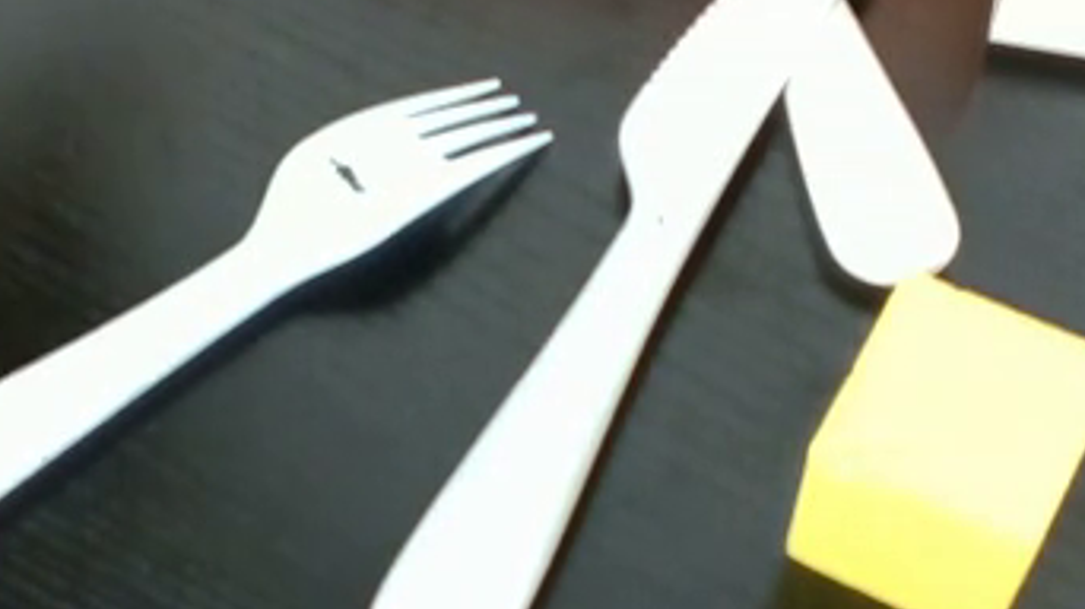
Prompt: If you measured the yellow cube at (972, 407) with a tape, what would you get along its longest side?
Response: 4.8 centimeters

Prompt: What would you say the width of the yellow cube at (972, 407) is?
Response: 3.3 centimeters

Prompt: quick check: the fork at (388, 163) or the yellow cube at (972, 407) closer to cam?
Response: The yellow cube

